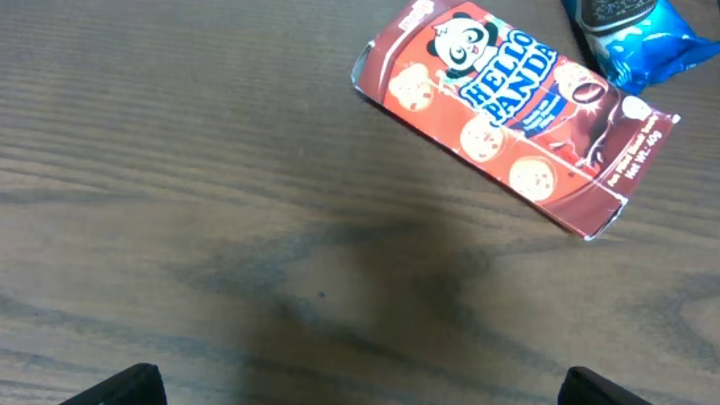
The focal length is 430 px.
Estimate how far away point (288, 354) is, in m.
0.19
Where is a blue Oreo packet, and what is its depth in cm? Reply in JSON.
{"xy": [646, 45], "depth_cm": 22.3}
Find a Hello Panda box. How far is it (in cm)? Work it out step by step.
Pixel: (532, 118)
Endpoints: (389, 27), (637, 181)
Size in the image = √((637 − 389)² + (181 − 27)²) = 292 px
Actual size ≈ 13.6 cm
Depth = focal length × actual size ÷ size in the image = 430 × 13.6 ÷ 292 = 20.0 cm
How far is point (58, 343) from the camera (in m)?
0.19
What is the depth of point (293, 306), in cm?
20.0
